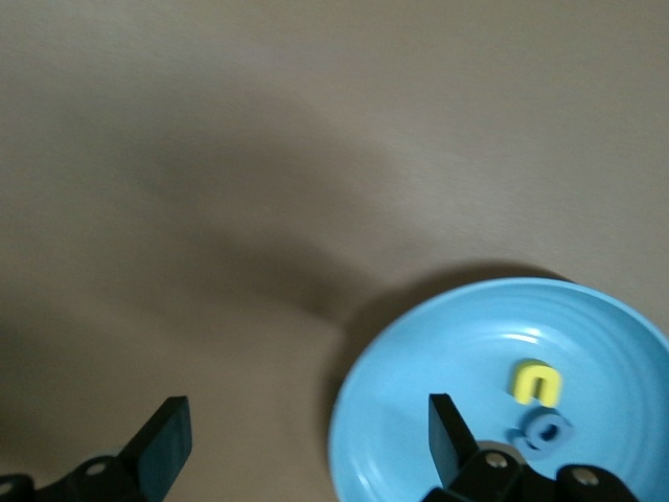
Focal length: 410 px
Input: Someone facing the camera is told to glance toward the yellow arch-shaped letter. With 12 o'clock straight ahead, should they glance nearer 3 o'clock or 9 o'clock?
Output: 9 o'clock
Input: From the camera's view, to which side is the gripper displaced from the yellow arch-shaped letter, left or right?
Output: left
